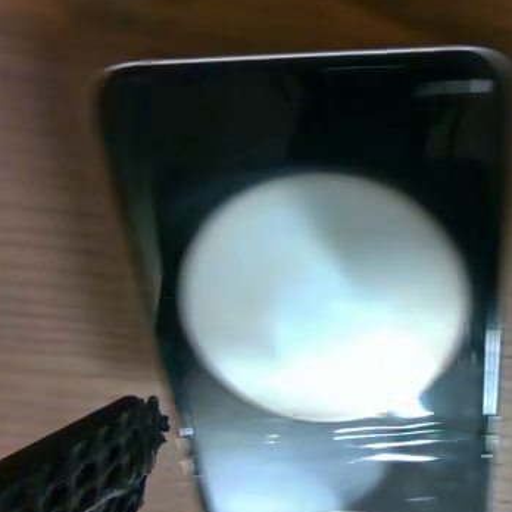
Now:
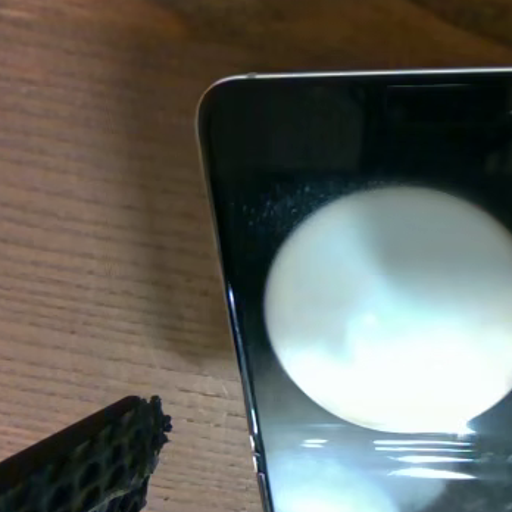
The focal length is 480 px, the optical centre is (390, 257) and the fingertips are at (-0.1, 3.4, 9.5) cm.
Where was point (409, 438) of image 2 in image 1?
[344, 426]
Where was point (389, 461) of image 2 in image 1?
[327, 451]
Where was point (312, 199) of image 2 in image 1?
[223, 190]
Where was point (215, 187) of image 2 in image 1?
[118, 181]
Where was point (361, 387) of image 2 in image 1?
[292, 380]
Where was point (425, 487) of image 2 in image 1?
[364, 474]
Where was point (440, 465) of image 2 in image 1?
[378, 450]
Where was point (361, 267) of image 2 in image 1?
[280, 258]
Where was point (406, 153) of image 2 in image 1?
[318, 140]
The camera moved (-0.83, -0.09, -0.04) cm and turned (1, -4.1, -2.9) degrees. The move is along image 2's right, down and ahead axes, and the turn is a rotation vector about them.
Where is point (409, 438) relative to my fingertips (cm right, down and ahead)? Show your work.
Same point in image 1: (344, 426)
Lens distortion: small
Without the rotation = (344, 426) rotated by (-1, 4.1, 2.9) degrees = (370, 433)
Parallax in x = 370 − 409 = -39 px
Pixels from centre = 370 − 390 = -20 px
Depth = (focal length × move right − pixels from centre × move ahead) ÷ parallax = (480 × (-0.83) − (-20) × (-0.04)) ÷ (-39) = (-398.4 − 0.8) ÷ (-39) = -399.2 ÷ (-39) = 10.2 cm
Right of the camera = (x − centre x) × depth ÷ focal length = (409 − 390) × 10.2 ÷ 480 = 0.4 cm
Down from the camera = (y − centre y) × depth ÷ focal length = (438 − 257) × 10.2 ÷ 480 = 3.8 cm
From the fingertips = (right, down, depth) − fingertips = (0.4, 3.8, 10.2) − (-0.1, 3.4, 9.5) = (0.5, 0.4, 0.7) cm
Would closing now pinch that exact spot? yes
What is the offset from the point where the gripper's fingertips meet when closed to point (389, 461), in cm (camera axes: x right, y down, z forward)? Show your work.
Same point in image 1: (327, 451)
Lens distortion: small
Without the rotation = (327, 451) rotated by (-1, 4.1, 2.9) degrees = (351, 457)
Parallax in x = 351 − 389 = -38 px
Pixels from centre = 351 − 390 = -39 px
Depth = (focal length × move right − pixels from centre × move ahead) ÷ parallax = (480 × (-0.83) − (-39) × (-0.04)) ÷ (-38) = (-398.4 − 1.56) ÷ (-38) = -399.96 ÷ (-38) = 10.5 cm
Right of the camera = (x − centre x) × depth ÷ focal length = (389 − 390) × 10.5 ÷ 480 = 0.0 cm
Down from the camera = (y − centre y) × depth ÷ focal length = (461 − 257) × 10.5 ÷ 480 = 4.5 cm
From the fingertips = (right, down, depth) − fingertips = (0.0, 4.5, 10.5) − (-0.1, 3.4, 9.5) = (0.1, 1.1, 1.0) cm
Would closing now pinch that exact spot? maybe
